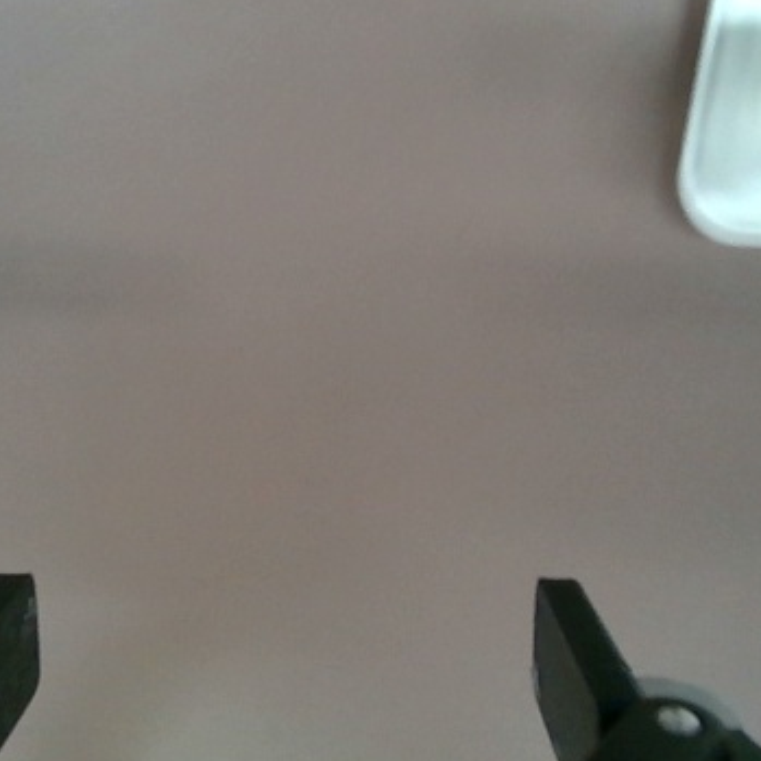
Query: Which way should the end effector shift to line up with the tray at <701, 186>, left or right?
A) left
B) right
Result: B)
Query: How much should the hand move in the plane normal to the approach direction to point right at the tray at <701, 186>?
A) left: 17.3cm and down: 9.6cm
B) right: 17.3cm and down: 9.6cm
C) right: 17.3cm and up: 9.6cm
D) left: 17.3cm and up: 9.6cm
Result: C)
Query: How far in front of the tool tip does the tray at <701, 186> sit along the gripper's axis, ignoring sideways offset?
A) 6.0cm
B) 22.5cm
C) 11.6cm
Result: B)
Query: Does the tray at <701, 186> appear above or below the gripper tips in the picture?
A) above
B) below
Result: A)
